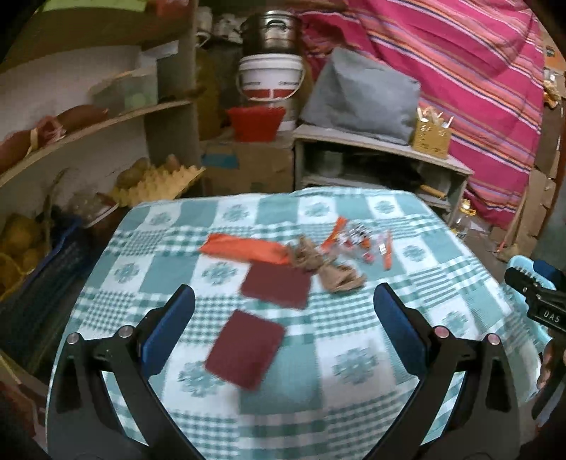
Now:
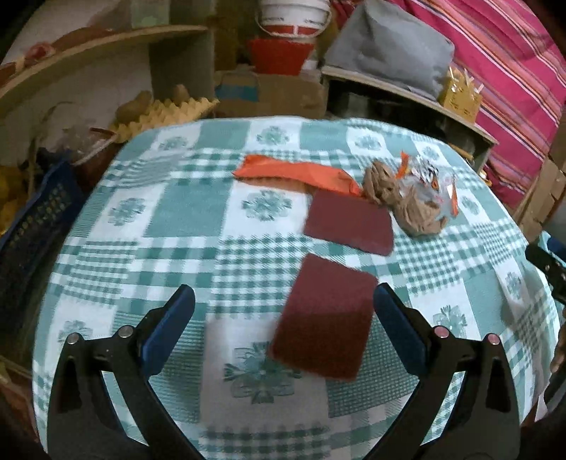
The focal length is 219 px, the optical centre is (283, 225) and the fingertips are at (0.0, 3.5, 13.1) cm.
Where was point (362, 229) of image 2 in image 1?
[283, 290]
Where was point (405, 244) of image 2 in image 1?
[322, 300]
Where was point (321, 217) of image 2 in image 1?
[253, 282]
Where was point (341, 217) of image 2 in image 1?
[268, 282]
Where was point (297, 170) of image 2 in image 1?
[243, 246]
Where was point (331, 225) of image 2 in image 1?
[260, 288]
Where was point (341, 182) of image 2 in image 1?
[275, 254]
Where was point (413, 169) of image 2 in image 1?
[341, 235]
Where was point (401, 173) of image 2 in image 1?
[330, 239]
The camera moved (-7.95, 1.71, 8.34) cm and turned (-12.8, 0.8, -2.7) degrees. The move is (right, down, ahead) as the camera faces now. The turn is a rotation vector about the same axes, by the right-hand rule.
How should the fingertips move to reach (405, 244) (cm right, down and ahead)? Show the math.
Same point in image 1: (322, 300)
Lens distortion: too large to triangulate
Depth by eye: about 19.5 cm
Right of the camera: about 12.3 cm
Down from the camera: about 2.0 cm
From the fingertips = (right, down, depth) - fingertips = (12.3, 2.0, 19.5) - (0.0, 3.5, 13.1) = (12.3, -1.5, 6.4) cm
Between the fingers? no
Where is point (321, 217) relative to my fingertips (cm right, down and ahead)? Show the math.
Same point in image 1: (253, 282)
Lens distortion: small
Corrected for the turn = (253, 282) rotated by (12.8, -0.8, 2.7) degrees = (249, 230)
Parallax in x = 249 - 321 = -72 px
Pixels from centre = 249 - 283 = -34 px
Depth = (focal length * move right - pixels from centre * move ahead) / parallax = (219 * (-7.95) - (-34) * 8.34) / (-72) = (-1741.05 - (-283.56)) / (-72) = -1457.49 / (-72) = 20.2 cm
Right of the camera = (x - centre x) * depth / focal length = (321 - 283) * 20.2 / 219 = 3.5 cm
Down from the camera = (y - centre y) * depth / focal length = (217 - 225) * 20.2 / 219 = -0.7 cm
From the fingertips = (right, down, depth) - fingertips = (3.5, -0.7, 20.2) - (0.0, 3.5, 13.1) = (3.5, -4.2, 7.1) cm
Between the fingers? no
